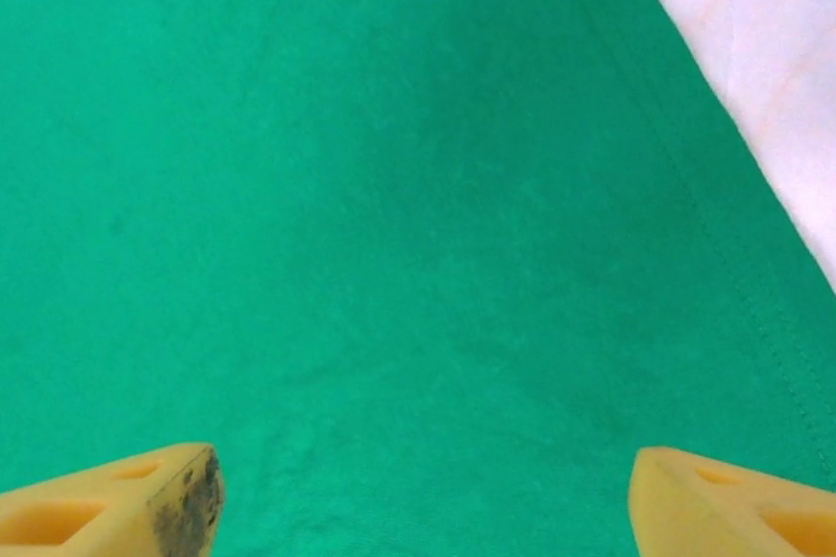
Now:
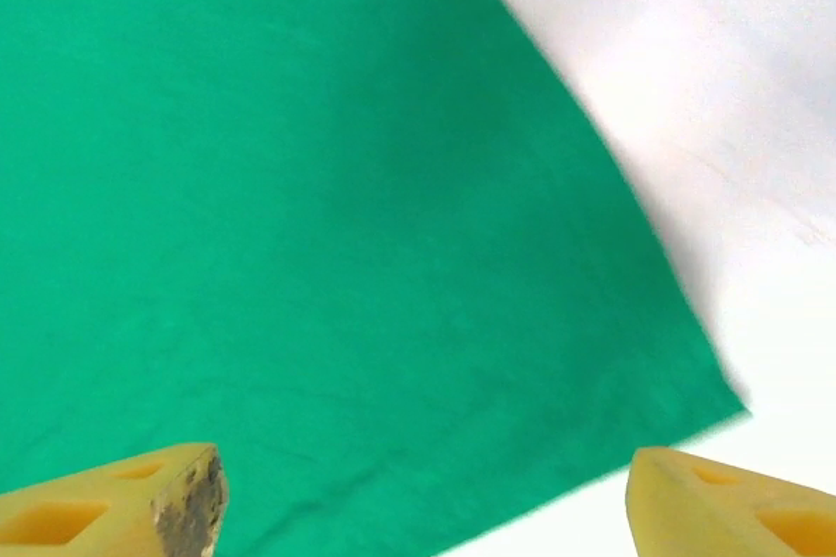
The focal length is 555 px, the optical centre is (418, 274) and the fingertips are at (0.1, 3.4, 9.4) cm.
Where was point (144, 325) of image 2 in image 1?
[271, 438]
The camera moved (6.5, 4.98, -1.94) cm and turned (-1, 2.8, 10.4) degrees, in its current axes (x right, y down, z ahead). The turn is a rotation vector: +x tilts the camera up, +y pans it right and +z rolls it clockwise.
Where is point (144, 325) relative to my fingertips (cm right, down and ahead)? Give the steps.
Same point in image 1: (271, 438)
Lens distortion: small
Without the rotation = (271, 438) rotated by (1, -2.8, -10.4) degrees = (274, 456)
Shift in y = 456 - 325 = 131 px
Pixels from centre = 456 - 274 = 182 px
Depth = (focal length · move down - pixels from centre · move ahead) / shift = (555 · 4.98 - 182 · (-1.94)) / 131 = (2763.9 - (-353.08)) / 131 = 3116.98 / 131 = 23.8 cm
Right of the camera = (x - centre x) · depth / focal length = (144 - 418) · 23.8 / 555 = -11.7 cm
Down from the camera = (y - centre y) · depth / focal length = (325 - 274) · 23.8 / 555 = 2.2 cm
From the fingertips = (right, down, depth) - fingertips = (-11.7, 2.2, 23.8) - (0.1, 3.4, 9.4) = (-11.8, -1.2, 14.4) cm
Between the fingers? no
